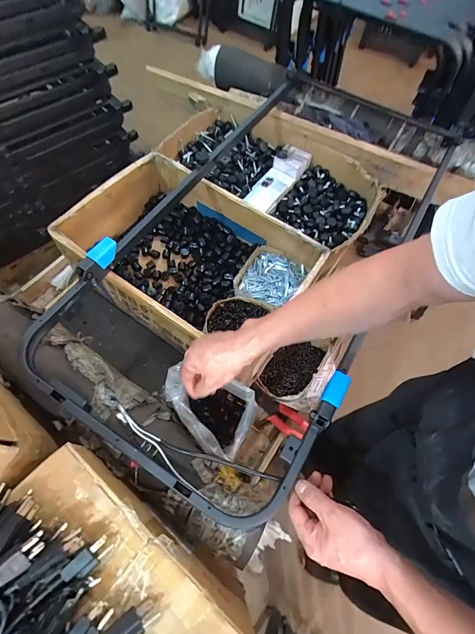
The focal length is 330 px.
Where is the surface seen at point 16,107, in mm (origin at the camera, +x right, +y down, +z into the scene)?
(-825, -784, 1242)

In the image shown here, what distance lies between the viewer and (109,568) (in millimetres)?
402

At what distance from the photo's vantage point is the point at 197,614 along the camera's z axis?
1.259 feet

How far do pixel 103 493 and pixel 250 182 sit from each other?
2.906 feet

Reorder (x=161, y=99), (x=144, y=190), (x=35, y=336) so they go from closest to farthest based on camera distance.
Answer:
(x=35, y=336) → (x=144, y=190) → (x=161, y=99)

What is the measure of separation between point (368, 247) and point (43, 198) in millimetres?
1416

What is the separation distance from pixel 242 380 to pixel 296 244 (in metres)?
0.339

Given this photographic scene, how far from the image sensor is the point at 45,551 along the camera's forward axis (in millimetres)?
379

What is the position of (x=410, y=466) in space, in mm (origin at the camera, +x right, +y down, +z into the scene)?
(235, 204, 457)

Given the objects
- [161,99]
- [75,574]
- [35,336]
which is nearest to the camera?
[75,574]

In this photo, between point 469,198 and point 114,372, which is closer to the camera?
point 469,198

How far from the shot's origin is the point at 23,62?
116.3 centimetres

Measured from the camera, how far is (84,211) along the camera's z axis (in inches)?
30.10

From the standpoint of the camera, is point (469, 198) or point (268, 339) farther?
point (268, 339)

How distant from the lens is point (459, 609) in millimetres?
356

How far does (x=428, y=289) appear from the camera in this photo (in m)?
0.407

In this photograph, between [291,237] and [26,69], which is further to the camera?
[26,69]

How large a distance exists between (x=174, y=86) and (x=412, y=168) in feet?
2.577

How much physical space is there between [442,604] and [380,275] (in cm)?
36.8

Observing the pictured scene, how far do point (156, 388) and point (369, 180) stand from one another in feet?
2.589

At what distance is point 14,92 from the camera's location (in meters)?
1.214

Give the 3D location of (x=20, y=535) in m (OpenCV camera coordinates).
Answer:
(-0.248, 0.250, 0.388)

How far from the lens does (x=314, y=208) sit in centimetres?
95.8
